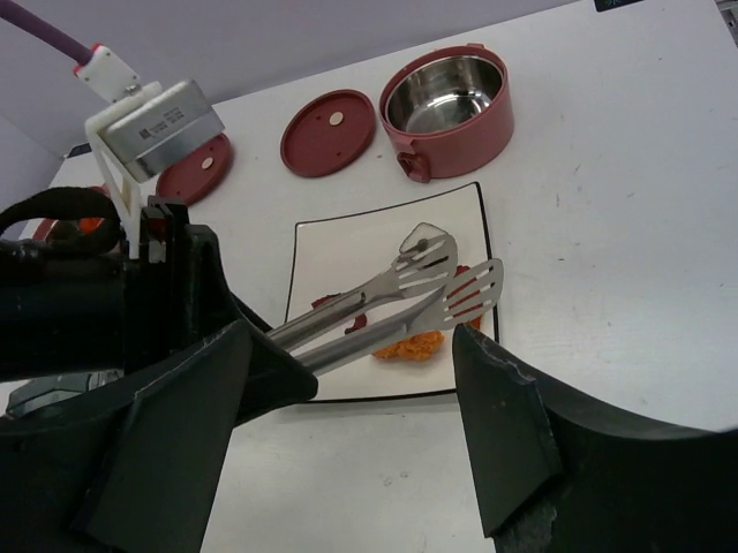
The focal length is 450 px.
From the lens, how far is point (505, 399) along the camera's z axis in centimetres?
9.6

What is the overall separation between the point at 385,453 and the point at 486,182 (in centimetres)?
29.9

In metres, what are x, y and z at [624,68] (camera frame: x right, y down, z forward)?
(0.287, -0.242, 0.502)

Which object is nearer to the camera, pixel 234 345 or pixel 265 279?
pixel 234 345

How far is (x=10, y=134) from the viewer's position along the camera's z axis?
2.877 ft

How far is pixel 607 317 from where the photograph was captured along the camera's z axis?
37.4 cm

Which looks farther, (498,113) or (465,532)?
(498,113)

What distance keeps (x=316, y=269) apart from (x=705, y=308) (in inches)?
14.06

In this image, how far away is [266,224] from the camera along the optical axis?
0.588 metres

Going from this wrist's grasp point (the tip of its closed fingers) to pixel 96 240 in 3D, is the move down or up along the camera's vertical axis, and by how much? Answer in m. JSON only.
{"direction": "up", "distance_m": 0.035}

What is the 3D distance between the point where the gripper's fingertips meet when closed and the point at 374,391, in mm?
267

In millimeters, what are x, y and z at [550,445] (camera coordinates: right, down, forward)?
(29, 26, 72)

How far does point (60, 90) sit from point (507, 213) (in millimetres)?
838

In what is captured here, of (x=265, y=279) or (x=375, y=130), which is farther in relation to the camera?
(x=375, y=130)

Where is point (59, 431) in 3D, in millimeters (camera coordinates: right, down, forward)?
(-42, 20, 60)

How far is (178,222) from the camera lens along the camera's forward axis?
0.192 metres

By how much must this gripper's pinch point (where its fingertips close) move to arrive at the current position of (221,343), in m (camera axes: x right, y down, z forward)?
(-0.034, 0.000, -0.025)

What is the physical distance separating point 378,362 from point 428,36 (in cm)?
50.8

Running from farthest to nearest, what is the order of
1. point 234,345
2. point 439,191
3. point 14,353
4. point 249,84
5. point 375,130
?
point 249,84, point 375,130, point 439,191, point 14,353, point 234,345

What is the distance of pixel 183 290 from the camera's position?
0.188 metres

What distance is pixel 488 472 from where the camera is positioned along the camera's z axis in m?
0.109

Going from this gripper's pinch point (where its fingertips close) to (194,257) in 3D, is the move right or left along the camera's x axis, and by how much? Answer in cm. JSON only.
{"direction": "left", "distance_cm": 6.5}

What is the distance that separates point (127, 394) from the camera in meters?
0.086

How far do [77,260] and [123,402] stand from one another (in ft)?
0.448

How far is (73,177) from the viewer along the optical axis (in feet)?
2.836

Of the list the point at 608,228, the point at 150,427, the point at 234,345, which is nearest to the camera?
the point at 150,427

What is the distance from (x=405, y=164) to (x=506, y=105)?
0.407 feet
